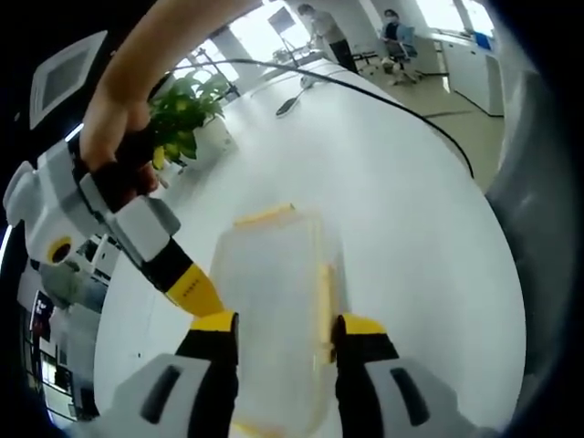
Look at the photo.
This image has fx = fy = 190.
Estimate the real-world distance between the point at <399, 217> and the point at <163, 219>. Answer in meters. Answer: 0.215 m
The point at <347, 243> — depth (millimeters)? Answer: 202 mm
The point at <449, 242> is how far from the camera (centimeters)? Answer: 14.2 cm
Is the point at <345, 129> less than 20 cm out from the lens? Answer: No
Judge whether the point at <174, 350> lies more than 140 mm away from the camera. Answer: Yes
